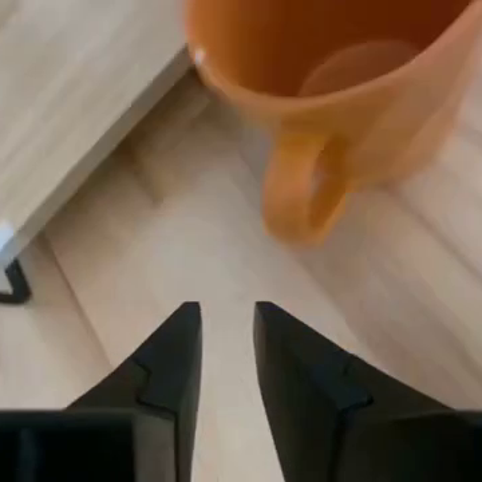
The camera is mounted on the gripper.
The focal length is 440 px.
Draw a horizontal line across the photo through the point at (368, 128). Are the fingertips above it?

no

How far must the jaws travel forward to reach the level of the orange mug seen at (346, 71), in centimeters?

12.5

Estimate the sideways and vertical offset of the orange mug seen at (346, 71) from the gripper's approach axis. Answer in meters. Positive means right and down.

+0.062, -0.060

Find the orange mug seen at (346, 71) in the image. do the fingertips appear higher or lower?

lower

